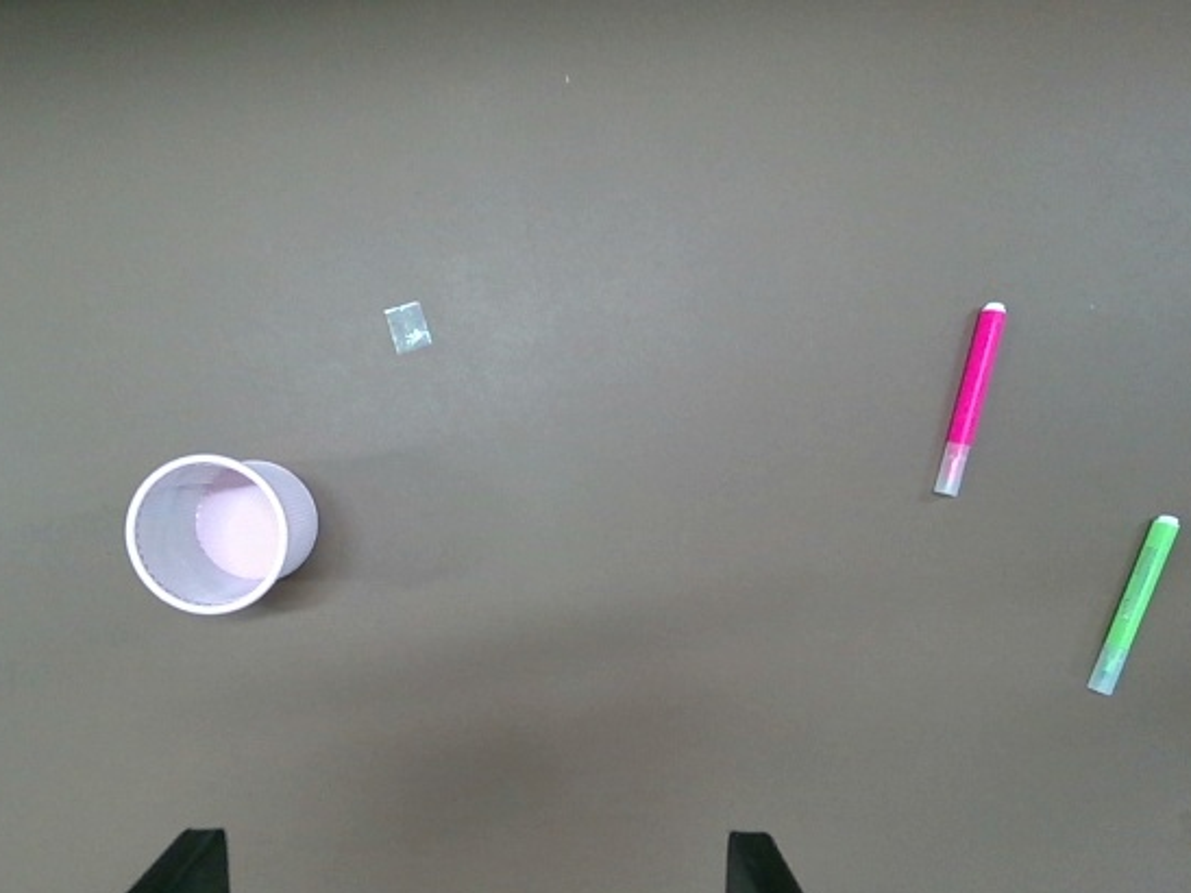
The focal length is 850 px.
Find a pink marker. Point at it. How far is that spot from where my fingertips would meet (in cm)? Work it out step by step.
Where the fingertips would meet: pixel (480, 851), depth ≈ 16.4 cm
Pink marker: pixel (993, 314), depth ≈ 55.5 cm
Forward = object depth − fingertip depth = 55.5 − 16.4 = 39.1 cm
Right of the fingertips ≈ 31.5 cm
Down from the fingertips ≈ -20.6 cm
Distance = √(forward² + right² + down²) = √(39.1² + 31.5² + (-20.6)²) = 54.3 cm
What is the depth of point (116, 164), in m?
0.534
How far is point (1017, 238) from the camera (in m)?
0.557
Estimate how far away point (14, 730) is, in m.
0.573
